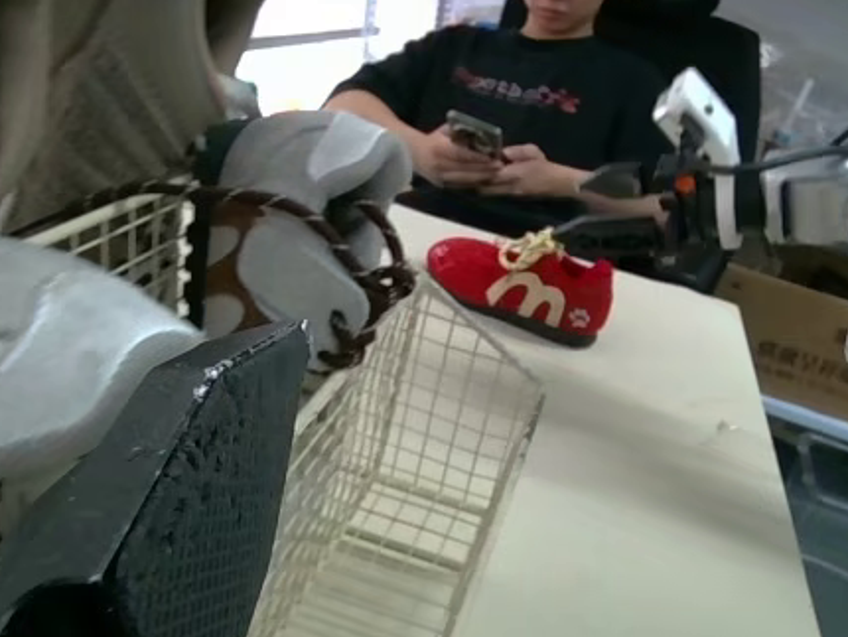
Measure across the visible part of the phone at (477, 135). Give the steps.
Physical size ≈ 7.5 cm
Edges: (450, 125), (501, 145)
Size in the image = √((501 − 450)² + (145 − 125)²) = 55 px
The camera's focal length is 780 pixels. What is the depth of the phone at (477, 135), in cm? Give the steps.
Depth = focal length × physical size / size in the image = 780 × 7.5 / 55 = 106.4 cm
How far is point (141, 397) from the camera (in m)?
0.07
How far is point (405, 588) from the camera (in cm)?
36.6
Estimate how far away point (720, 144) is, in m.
0.50
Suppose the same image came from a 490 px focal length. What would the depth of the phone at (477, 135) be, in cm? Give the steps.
Depth = focal length × physical size / size in the image = 490 × 7.5 / 55 = 66.8 cm
